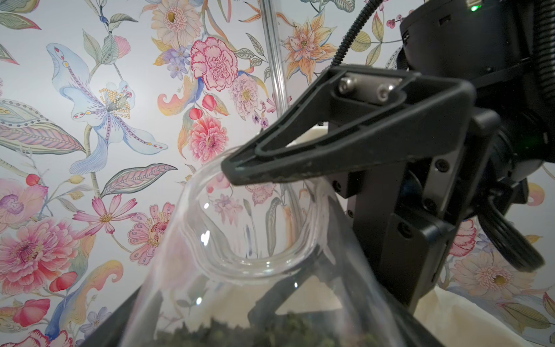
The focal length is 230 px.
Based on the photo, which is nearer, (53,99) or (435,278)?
(435,278)

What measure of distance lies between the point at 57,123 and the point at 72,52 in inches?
5.40

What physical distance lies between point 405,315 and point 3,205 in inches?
22.09

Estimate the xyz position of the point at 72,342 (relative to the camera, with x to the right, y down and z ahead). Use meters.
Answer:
(-0.382, 0.295, 0.403)

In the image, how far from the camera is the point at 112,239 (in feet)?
1.478

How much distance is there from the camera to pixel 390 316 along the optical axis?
3.13 inches

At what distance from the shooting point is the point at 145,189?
0.499 m

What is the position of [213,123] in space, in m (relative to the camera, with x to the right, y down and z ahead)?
(-0.185, -0.134, 0.635)

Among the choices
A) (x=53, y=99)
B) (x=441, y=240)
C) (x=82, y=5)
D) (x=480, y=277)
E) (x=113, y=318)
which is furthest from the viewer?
(x=480, y=277)

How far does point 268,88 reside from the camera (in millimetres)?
802

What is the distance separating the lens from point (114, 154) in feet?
1.501

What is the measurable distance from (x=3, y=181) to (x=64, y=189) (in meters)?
0.077

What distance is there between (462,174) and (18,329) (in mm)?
617

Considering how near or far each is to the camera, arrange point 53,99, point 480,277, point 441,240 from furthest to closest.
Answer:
point 480,277, point 53,99, point 441,240

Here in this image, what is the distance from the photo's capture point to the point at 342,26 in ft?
2.134

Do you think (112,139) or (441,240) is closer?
(441,240)

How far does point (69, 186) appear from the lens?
0.404 meters

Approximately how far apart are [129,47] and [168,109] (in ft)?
0.481

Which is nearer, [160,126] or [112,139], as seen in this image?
[112,139]

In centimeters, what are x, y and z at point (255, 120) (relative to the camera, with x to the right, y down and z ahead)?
(-7.6, -16.9, 75.4)

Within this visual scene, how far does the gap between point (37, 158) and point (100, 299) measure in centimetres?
27.9

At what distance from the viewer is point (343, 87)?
9.8 centimetres

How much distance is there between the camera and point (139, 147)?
49.1 cm
